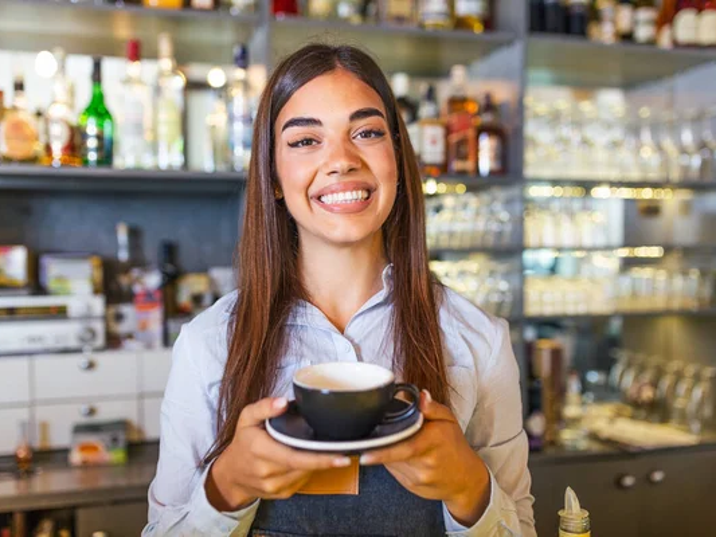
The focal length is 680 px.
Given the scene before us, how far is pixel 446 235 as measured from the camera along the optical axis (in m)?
2.09

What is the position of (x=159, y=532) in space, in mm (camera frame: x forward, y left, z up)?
(903, 264, -351)

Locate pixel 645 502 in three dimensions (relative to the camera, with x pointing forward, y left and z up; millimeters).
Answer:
(2044, -863, -704)

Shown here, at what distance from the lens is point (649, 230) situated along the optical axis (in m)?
2.43

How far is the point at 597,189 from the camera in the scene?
7.96 feet

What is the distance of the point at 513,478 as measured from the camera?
3.30 ft

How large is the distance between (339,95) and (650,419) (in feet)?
6.45

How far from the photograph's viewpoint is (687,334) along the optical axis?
2.45m

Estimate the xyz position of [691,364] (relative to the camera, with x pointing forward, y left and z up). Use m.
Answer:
(2.43, -1.19, -0.34)

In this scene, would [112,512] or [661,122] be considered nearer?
[112,512]

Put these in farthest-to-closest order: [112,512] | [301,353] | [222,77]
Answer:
[222,77] > [112,512] > [301,353]

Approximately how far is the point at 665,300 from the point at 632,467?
601mm

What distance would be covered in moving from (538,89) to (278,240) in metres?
1.79

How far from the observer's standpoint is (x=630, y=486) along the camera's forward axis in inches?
79.8

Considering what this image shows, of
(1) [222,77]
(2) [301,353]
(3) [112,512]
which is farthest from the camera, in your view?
(1) [222,77]

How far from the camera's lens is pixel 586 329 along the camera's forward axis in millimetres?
2555

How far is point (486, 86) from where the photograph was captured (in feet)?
7.14

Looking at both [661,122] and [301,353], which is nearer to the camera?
[301,353]

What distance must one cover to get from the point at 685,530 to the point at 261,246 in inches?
69.4

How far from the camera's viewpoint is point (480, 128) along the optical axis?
81.5 inches

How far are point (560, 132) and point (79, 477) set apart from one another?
5.77ft

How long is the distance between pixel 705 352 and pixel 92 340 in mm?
2012
